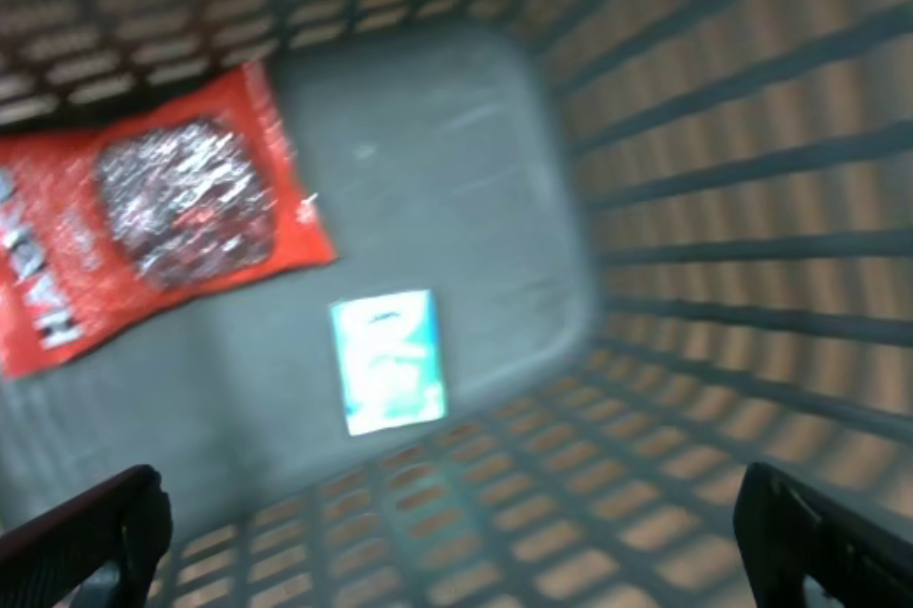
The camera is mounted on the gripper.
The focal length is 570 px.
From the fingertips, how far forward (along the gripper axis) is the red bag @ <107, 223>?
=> The red bag @ <107, 223> is 18.6 centimeters ahead.
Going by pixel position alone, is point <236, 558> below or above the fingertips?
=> In the picture, point <236, 558> is below the fingertips.
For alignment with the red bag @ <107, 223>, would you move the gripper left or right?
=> Left!
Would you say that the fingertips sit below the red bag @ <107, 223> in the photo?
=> Yes.
